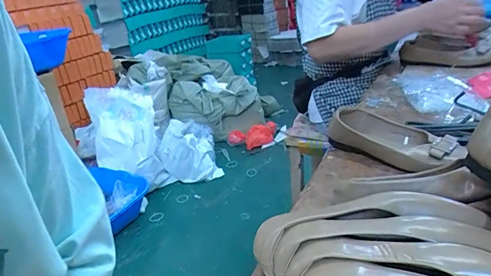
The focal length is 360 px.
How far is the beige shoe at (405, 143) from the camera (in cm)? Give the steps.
Opposite edges: (335, 112), (465, 157)
Physical size across the view ≈ 22.4 cm
Apparent size = √((465 - 335)² + (157 - 112)²) = 138 px
Distance from the camera = focal length × physical size / apparent size = 360 × 22.4 / 138 = 58.4 cm
